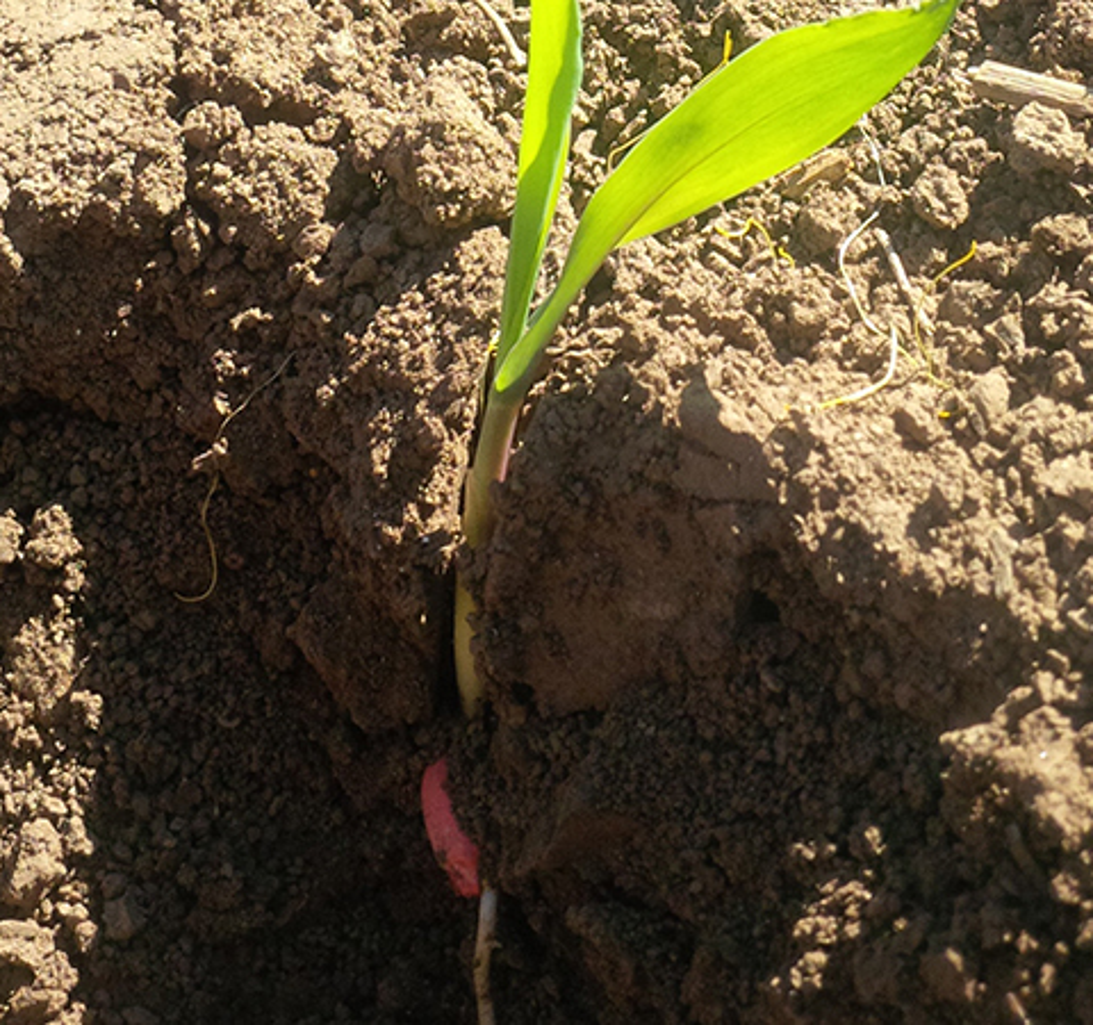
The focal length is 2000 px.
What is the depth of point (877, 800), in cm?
14.7
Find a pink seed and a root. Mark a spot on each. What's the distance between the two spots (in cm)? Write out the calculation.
Pink seed: pixel (449, 832), depth: about 16.5 cm
Root: pixel (215, 484), depth: about 17.2 cm
Gap across the image: about 3.5 cm
Depth gap = 17.2 - 16.5 = 0.7 cm
Total distance = sqrt(gap across the image^2 + depth gap^2) = sqrt(3.5^2 + 0.7^2) = 3.6 cm
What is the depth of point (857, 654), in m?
0.150
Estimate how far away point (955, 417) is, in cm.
15.4
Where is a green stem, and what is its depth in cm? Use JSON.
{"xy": [497, 468], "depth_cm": 15.6}
